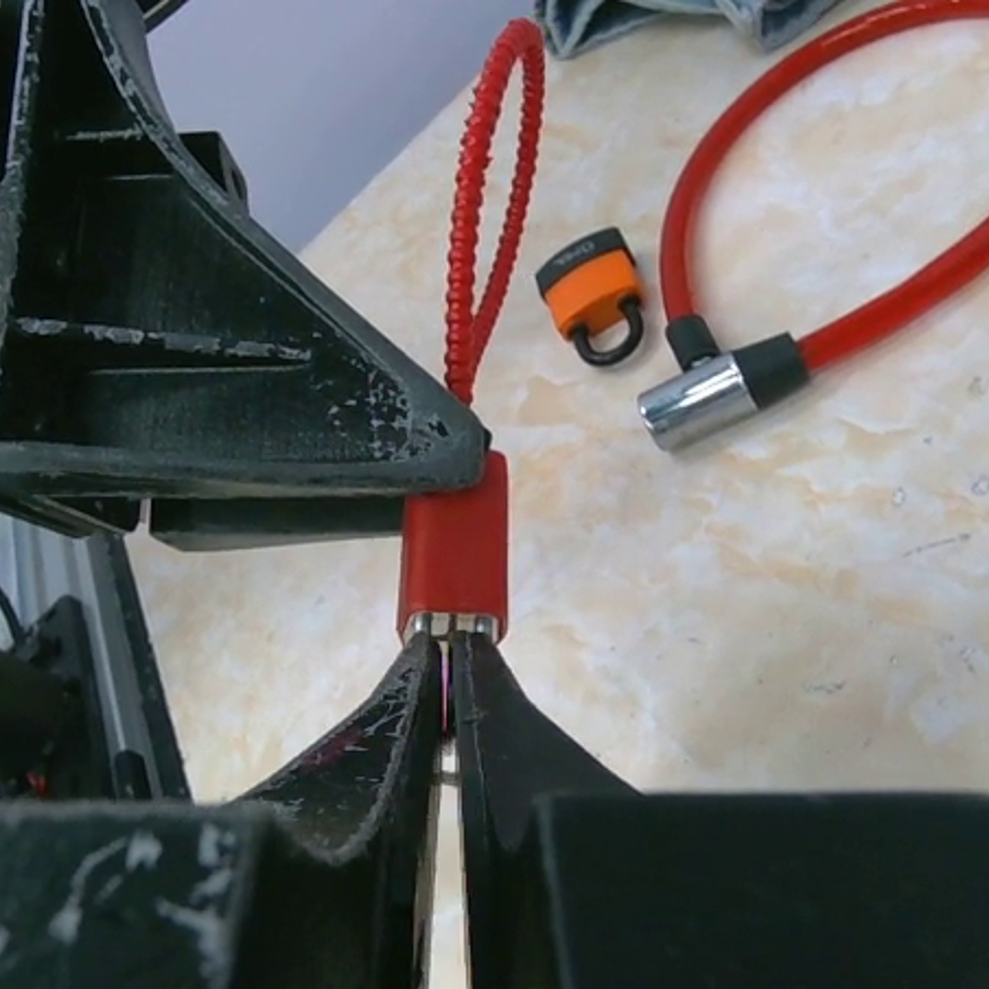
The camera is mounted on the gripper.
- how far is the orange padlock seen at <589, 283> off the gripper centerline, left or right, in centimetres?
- Right 5.7 centimetres.
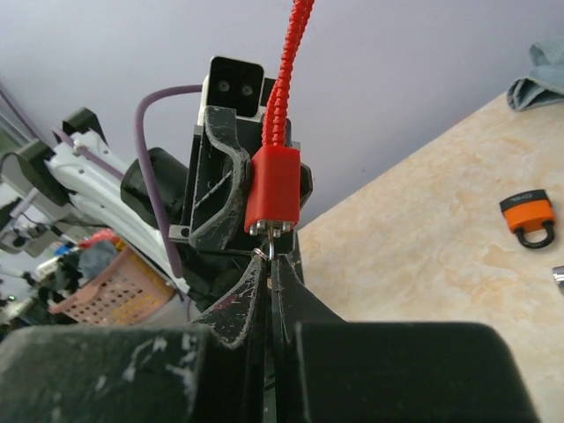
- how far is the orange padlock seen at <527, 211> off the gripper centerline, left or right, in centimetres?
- Right 26.6 centimetres.
